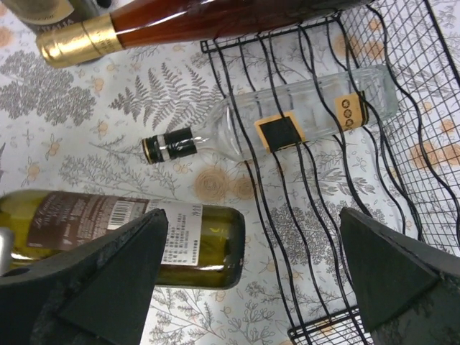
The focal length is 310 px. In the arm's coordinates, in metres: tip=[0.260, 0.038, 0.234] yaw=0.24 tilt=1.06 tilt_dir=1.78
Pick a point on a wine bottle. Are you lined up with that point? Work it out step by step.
Wine bottle: pixel (151, 21)
Spot straight below the gripper: (245, 223)
Offset right in the image ≈ -0.078 m
Offset up in the image ≈ 0.160 m
Image right, in the arm's axes = (cos(yaw), sin(yaw)) = (cos(0.24), sin(0.24)) = (0.971, 0.238)
Image up, in the arm's axes = (-sin(yaw), cos(yaw)) = (-0.238, 0.971)
Move = offset right * image right + offset up * image up = -0.078 * (0.971, 0.238) + 0.160 * (-0.238, 0.971) = (-0.114, 0.137) m
Target = tip + move = (0.260, 0.038) + (-0.114, 0.137) = (0.146, 0.175) m
Length of the move = sqrt((-0.114)^2 + 0.137^2) = 0.178 m
Lined up (within 0.02 m)? 0.178 >= 0.02, so no
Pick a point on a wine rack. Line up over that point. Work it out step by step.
Wine rack: pixel (443, 182)
Spot straight below the gripper: (245, 223)
Offset right in the image ≈ 0.246 m
Offset up in the image ≈ 0.053 m
Image right, in the arm's axes = (cos(yaw), sin(yaw)) = (cos(0.24), sin(0.24)) = (0.971, 0.238)
Image up, in the arm's axes = (-sin(yaw), cos(yaw)) = (-0.238, 0.971)
Move = offset right * image right + offset up * image up = 0.246 * (0.971, 0.238) + 0.053 * (-0.238, 0.971) = (0.226, 0.110) m
Target = tip + move = (0.260, 0.038) + (0.226, 0.110) = (0.486, 0.148) m
Length of the move = sqrt(0.226^2 + 0.110^2) = 0.251 m
Already lined up (within 0.02 m)? 0.251 >= 0.02, so no
